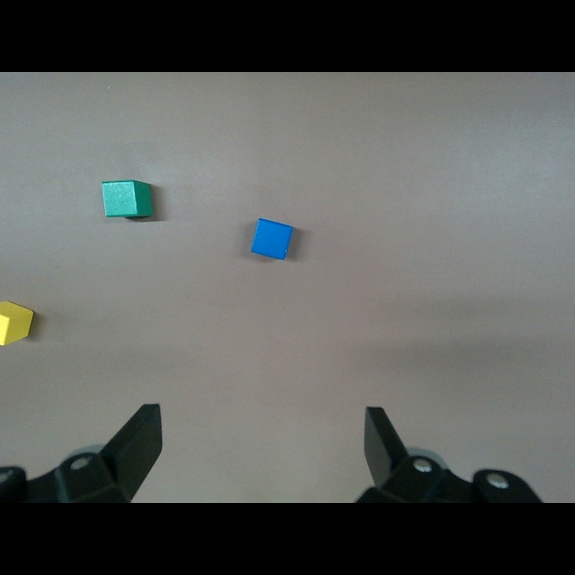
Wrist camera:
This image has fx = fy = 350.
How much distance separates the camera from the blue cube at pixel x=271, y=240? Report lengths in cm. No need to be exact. 48
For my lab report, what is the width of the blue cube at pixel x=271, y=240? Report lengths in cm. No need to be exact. 5
